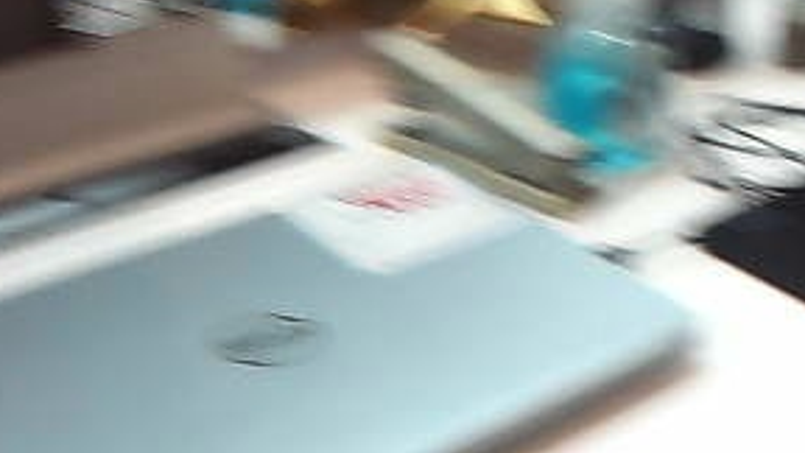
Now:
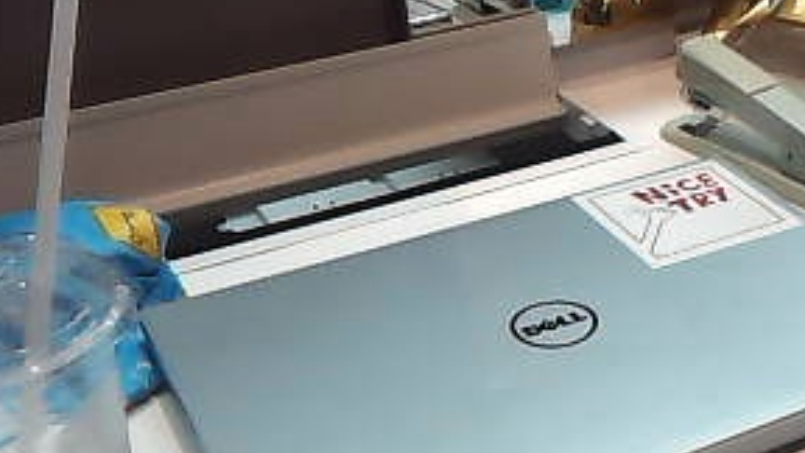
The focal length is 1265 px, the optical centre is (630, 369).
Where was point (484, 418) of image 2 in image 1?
[202, 446]
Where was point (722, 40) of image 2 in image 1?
[424, 38]
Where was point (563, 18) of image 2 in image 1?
[253, 19]
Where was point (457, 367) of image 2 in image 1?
[168, 396]
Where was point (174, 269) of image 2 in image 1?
out of view
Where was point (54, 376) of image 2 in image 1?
out of view
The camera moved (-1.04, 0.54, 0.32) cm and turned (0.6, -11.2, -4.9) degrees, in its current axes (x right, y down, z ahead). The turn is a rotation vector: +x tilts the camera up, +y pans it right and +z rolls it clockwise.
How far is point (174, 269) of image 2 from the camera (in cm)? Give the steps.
In image 1: out of view, so can't triangulate
Depth ≈ 65.6 cm
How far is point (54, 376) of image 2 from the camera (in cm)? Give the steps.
In image 1: out of view, so can't triangulate
Depth ≈ 41.9 cm
